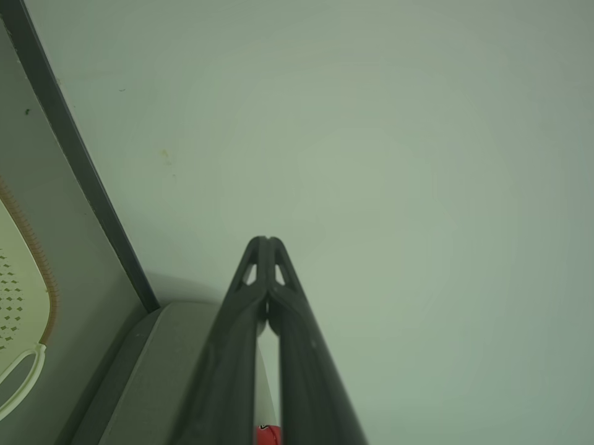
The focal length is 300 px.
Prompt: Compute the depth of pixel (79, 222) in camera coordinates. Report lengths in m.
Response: approximately 0.574m

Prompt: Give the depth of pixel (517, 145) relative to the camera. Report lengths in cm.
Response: approximately 52.2cm

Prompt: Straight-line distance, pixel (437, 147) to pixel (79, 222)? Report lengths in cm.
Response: approximately 70.2cm

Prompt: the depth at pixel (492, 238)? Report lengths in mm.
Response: approximately 605mm

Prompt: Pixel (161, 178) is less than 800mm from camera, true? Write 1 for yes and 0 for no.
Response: 1

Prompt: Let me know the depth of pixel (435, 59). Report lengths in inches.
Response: approximately 18.6in

